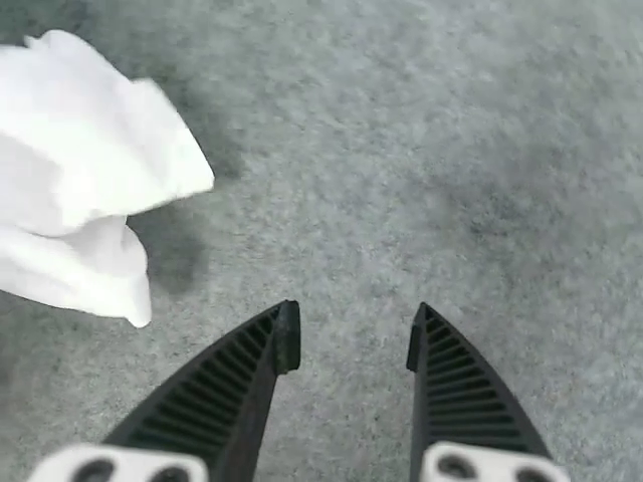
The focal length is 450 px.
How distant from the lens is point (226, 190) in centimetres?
26.3

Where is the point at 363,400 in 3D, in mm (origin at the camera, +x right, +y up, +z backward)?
(20, -101, -288)

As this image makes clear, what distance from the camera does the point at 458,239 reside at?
0.282 metres

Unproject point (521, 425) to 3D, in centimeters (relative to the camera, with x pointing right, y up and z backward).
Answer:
(3.5, -3.4, -8.4)

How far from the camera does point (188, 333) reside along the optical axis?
27.0 centimetres

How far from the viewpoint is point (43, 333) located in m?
0.260

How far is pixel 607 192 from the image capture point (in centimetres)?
29.1

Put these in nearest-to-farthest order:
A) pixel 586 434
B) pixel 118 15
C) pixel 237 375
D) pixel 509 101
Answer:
pixel 237 375 < pixel 118 15 < pixel 509 101 < pixel 586 434

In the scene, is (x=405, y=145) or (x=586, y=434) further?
(x=586, y=434)

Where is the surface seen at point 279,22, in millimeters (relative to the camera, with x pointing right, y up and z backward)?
(-29, 123, -256)

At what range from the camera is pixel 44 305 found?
0.259 metres

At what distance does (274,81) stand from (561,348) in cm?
24.8

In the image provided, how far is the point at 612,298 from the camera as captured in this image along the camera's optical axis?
0.300 m

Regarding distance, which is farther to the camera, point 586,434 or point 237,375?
point 586,434

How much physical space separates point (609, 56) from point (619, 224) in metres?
0.105

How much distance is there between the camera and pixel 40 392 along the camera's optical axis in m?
0.264

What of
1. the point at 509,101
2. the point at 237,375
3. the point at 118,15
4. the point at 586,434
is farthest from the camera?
the point at 586,434

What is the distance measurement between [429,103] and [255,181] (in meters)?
0.113

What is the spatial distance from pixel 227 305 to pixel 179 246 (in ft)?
0.147

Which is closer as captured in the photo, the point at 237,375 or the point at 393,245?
the point at 237,375

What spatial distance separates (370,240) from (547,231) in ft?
0.374

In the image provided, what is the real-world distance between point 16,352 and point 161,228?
0.110 metres

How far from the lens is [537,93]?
27.8 cm
